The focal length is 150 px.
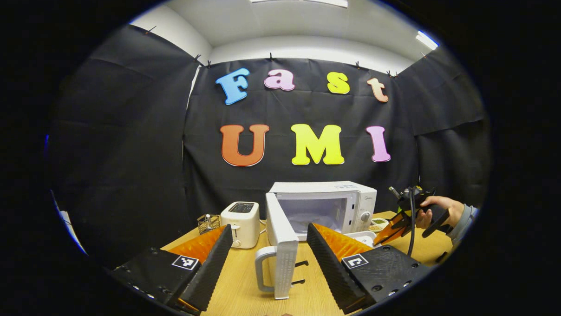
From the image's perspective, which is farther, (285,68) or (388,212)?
(285,68)

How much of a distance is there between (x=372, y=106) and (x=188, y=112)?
4.543ft

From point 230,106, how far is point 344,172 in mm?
902

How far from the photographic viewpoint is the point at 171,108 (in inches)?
28.10

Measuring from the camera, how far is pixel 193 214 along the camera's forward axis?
2.651 feet

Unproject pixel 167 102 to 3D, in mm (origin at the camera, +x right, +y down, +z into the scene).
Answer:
(-703, -414, 671)

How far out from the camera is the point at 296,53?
1.031 metres

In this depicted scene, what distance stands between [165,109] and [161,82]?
0.735 feet

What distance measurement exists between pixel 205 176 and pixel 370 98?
137.5 cm

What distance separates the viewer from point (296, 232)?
501mm

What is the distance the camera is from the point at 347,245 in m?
0.091

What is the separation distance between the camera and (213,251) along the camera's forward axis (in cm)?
8.1

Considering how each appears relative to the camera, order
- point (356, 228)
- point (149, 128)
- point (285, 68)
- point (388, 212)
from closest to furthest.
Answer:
point (356, 228)
point (149, 128)
point (388, 212)
point (285, 68)

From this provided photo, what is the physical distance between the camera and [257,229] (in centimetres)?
48.2

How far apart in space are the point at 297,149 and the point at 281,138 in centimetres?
12.9

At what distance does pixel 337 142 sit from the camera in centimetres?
91.8

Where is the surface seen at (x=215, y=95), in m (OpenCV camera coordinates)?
(-0.462, -0.519, 0.911)

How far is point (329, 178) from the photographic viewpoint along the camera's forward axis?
0.880 meters

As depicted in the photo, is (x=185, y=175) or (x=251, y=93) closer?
(x=185, y=175)

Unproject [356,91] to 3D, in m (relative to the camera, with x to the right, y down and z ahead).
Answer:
(0.608, -0.599, 0.961)

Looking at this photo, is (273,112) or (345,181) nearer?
(345,181)

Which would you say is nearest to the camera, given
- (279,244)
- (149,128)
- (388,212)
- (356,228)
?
(279,244)

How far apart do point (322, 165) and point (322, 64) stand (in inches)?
38.08
